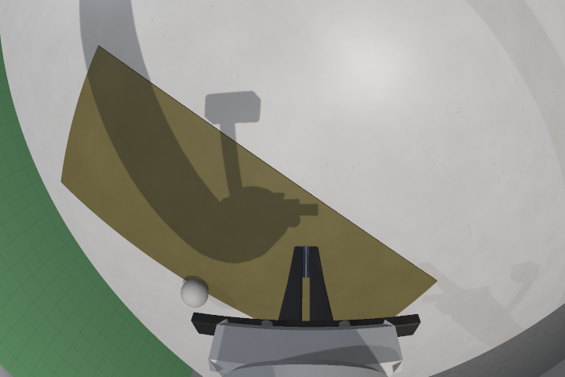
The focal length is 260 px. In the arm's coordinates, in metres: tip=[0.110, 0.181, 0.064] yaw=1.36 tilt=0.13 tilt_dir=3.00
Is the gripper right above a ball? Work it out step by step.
Ball: at (194, 293)
Where the gripper would land: (308, 178)
Offset right in the image ≈ -0.148 m
Offset up in the image ≈ -0.149 m
Image right, in the arm's axes = (cos(yaw), sin(yaw)) = (cos(1.36), sin(1.36)) = (0.209, 0.978)
Image up, in the arm's axes = (-sin(yaw), cos(yaw)) = (-0.978, 0.209)
Move = offset right * image right + offset up * image up = -0.148 * (0.209, 0.978) + (-0.149) * (-0.978, 0.209) = (0.115, -0.176) m
Goal = tip + move = (0.110, 0.181) + (0.115, -0.176) = (0.225, 0.005) m
Length of the move = sqrt(0.115^2 + (-0.176)^2) = 0.210 m
Lined up (within 0.02 m)? 0.210 >= 0.02, so no
